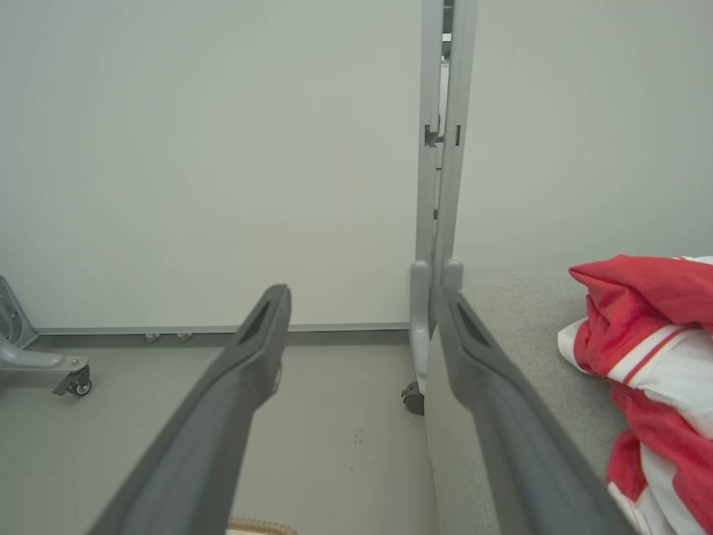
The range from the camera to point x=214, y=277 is 790 mm.
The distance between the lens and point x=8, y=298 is 811 mm.
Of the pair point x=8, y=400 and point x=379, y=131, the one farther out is point x=8, y=400.
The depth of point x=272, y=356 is 91 mm.
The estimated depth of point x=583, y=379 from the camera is 308 mm.
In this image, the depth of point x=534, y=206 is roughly 703 mm.
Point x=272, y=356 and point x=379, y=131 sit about 620 mm from each other.
